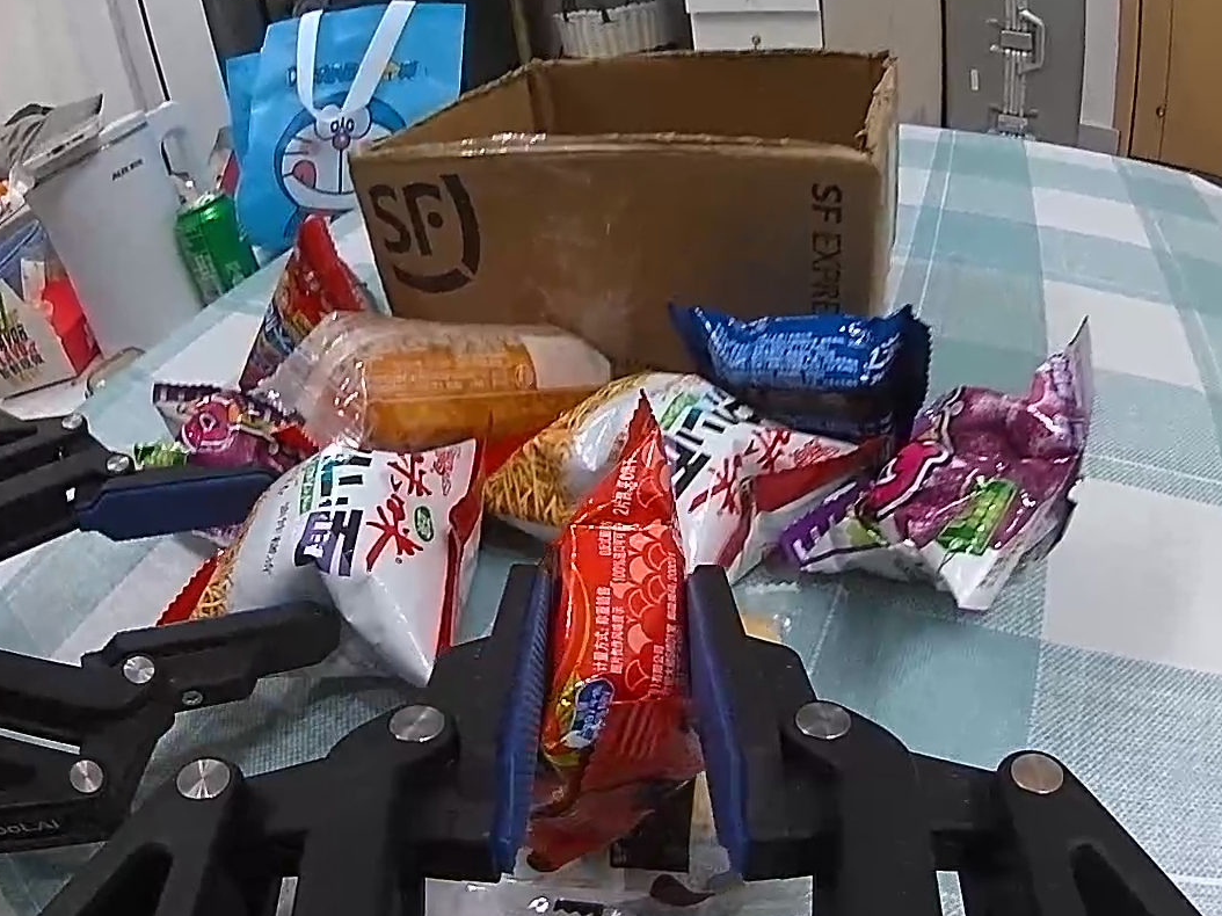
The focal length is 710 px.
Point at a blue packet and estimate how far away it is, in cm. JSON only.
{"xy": [802, 355], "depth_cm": 18.7}
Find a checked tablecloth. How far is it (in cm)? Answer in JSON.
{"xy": [1220, 540], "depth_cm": 17.0}
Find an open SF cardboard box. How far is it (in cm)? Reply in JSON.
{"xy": [640, 216], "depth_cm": 21.6}
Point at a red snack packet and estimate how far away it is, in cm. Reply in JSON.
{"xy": [617, 610], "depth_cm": 11.3}
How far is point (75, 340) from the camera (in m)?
0.58
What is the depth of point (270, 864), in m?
0.06
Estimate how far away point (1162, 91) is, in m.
1.50
